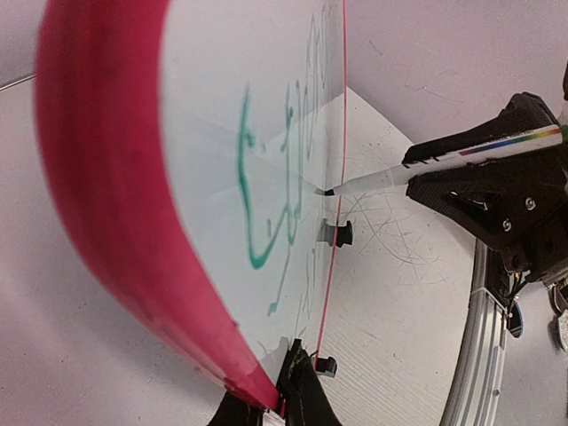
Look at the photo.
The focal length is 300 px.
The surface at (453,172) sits 12.0 centimetres from the camera.
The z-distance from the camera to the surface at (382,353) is 29.5 centimetres.
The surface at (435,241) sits 45.2 centimetres from the camera.
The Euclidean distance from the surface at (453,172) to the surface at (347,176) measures 32.6 centimetres.
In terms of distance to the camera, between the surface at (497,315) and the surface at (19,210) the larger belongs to the surface at (497,315).
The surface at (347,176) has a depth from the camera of 44.3 centimetres.
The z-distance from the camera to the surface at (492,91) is 48.4 centimetres.
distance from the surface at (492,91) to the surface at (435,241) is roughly 34.9 centimetres
